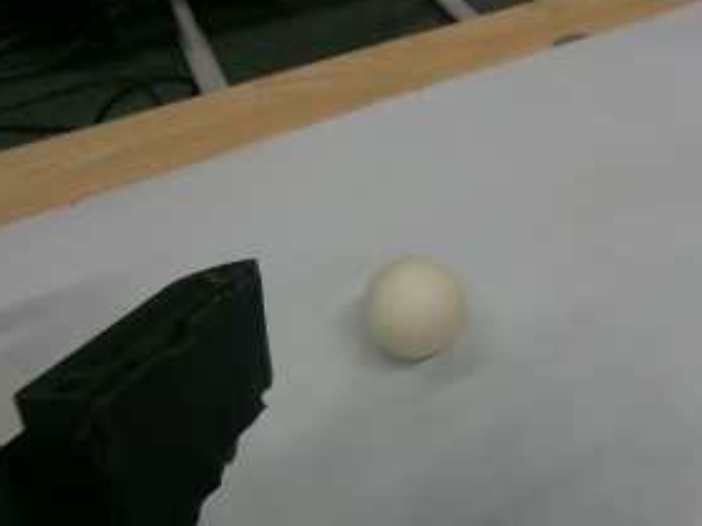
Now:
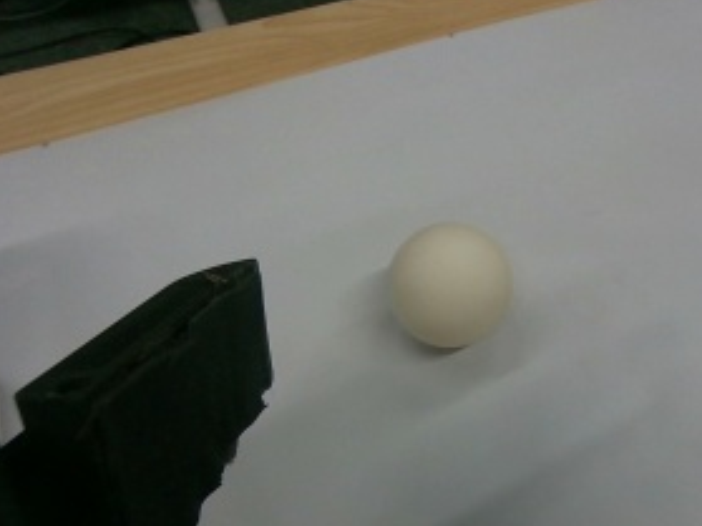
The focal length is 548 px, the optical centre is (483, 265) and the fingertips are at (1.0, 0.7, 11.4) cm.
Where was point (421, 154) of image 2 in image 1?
[392, 197]
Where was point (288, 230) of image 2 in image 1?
[277, 268]
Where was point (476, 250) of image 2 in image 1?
[435, 277]
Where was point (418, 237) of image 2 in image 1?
[387, 269]
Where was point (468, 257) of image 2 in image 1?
[429, 283]
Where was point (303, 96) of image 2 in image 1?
[291, 151]
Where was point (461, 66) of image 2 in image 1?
[428, 118]
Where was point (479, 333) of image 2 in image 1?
[441, 345]
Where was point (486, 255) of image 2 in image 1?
[444, 280]
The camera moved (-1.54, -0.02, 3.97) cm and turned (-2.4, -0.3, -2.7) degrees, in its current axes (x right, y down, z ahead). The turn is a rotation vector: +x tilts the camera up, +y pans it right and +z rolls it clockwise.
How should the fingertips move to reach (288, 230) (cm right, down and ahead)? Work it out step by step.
Match in image 1: (277, 268)
Lens distortion: small
Corrected for the turn = (277, 268) rotated by (2.4, 0.3, 2.7) degrees = (281, 235)
Parallax in x = 281 - 288 = -7 px, too small to triangulate
Depth by eye ≈ 21.2 cm
Right of the camera = (x - centre x) · depth / focal length = (288 - 483) · 21.2 / 548 = -7.5 cm
Down from the camera = (y - centre y) · depth / focal length = (230 - 265) · 21.2 / 548 = -1.4 cm
Offset = (right, down, depth) - fingertips = (-7.5, -1.4, 21.2) - (1.0, 0.7, 11.4) = (-8.5, -2.1, 9.8) cm
If I closed now, would that point be between the fingertips? no
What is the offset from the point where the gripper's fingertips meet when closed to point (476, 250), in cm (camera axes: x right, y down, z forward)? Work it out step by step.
Match in image 1: (435, 277)
Lens distortion: small
Corrected for the turn = (435, 277) rotated by (2.4, 0.3, 2.7) degrees = (438, 252)
Parallax in x = 438 - 476 = -38 px
Pixels from centre = 438 - 483 = -45 px
Depth = (focal length · move right - pixels from centre · move ahead) / parallax = (548 · (-1.54) - (-45) · 3.97) / (-38) = (-843.92 - (-178.65)) / (-38) = -665.27 / (-38) = 17.5 cm
Right of the camera = (x - centre x) · depth / focal length = (476 - 483) · 17.5 / 548 = -0.2 cm
Down from the camera = (y - centre y) · depth / focal length = (250 - 265) · 17.5 / 548 = -0.5 cm
Offset = (right, down, depth) - fingertips = (-0.2, -0.5, 17.5) - (1.0, 0.7, 11.4) = (-1.2, -1.2, 6.1) cm
If I closed now, would that point be between the fingertips? no
